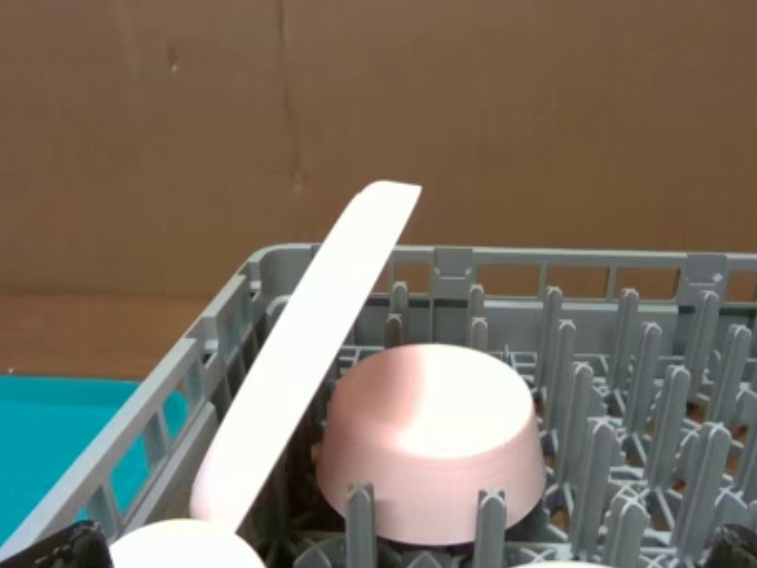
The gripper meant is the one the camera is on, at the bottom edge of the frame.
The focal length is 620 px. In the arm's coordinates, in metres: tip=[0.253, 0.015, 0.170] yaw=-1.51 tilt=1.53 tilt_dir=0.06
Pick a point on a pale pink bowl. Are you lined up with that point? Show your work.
Pale pink bowl: at (431, 417)
Where the gripper would land if it went straight down: below the picture
Error right in the picture ≈ 0.011 m
Error up in the picture ≈ 0.161 m
Picture right, in the arm's axes = (cos(yaw), sin(yaw)) = (cos(-1.51), sin(-1.51)) = (0.061, -0.998)
Picture up, in the arm's axes = (-sin(yaw), cos(yaw)) = (0.998, 0.061)
Move = error right × picture right + error up × picture up = 0.011 × (0.061, -0.998) + 0.161 × (0.998, 0.061) = (0.161, -0.001) m
Goal = tip + move = (0.253, 0.015) + (0.161, -0.001) = (0.414, 0.014) m
Length of the move = √(0.161² + (-0.001)²) = 0.161 m
Lined up (within 0.02 m)? 0.161 ≥ 0.02, so no
